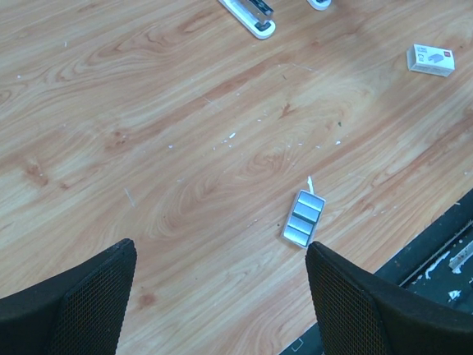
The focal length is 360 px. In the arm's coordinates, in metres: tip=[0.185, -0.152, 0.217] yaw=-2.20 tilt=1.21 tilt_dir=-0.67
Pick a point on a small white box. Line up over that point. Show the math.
Small white box: pixel (430, 59)
Spot straight below the gripper: (195, 288)
Gap right in the image ≈ 0.286 m
Gap up in the image ≈ 0.291 m
Image right, in the arm's axes = (cos(yaw), sin(yaw)) = (cos(-2.20), sin(-2.20)) = (-0.589, -0.808)
Image up, in the arm's axes = (-sin(yaw), cos(yaw)) = (0.808, -0.589)
Move = gap right · image right + gap up · image up = 0.286 · (-0.589, -0.808) + 0.291 · (0.808, -0.589) = (0.067, -0.402) m
Target = tip + move = (0.185, -0.152) + (0.067, -0.402) = (0.252, -0.554) m
Distance to move = √(0.067² + (-0.402)²) = 0.408 m
Lined up before the move (within 0.02 m)? 0.408 ≥ 0.02, so no
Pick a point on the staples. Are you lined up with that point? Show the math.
Staples: pixel (304, 218)
Spot straight below the gripper: (195, 288)
Gap right in the image ≈ 0.110 m
Gap up in the image ≈ 0.074 m
Image right, in the arm's axes = (cos(yaw), sin(yaw)) = (cos(-2.20), sin(-2.20)) = (-0.589, -0.808)
Image up, in the arm's axes = (-sin(yaw), cos(yaw)) = (0.808, -0.589)
Move = gap right · image right + gap up · image up = 0.110 · (-0.589, -0.808) + 0.074 · (0.808, -0.589) = (-0.005, -0.132) m
Target = tip + move = (0.185, -0.152) + (-0.005, -0.132) = (0.180, -0.284) m
Distance to move = √((-0.005)² + (-0.132)²) = 0.132 m
Lined up (within 0.02 m)? 0.132 ≥ 0.02, so no
